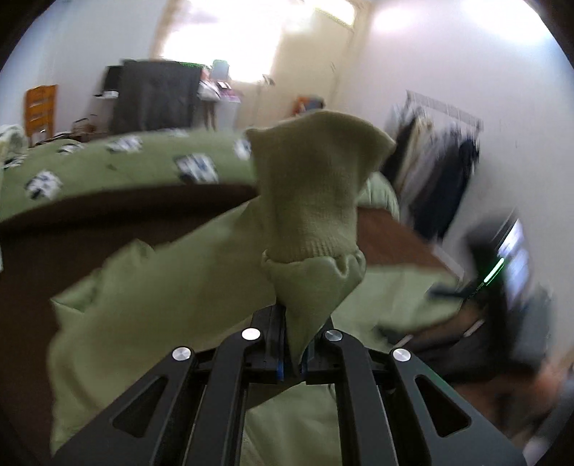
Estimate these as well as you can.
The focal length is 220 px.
the ribbed cuff at (315,189) depth value - 0.084m.
camera range to point (252,124) - 1.863m.
point (458,202) distance from viewpoint - 1.084m.
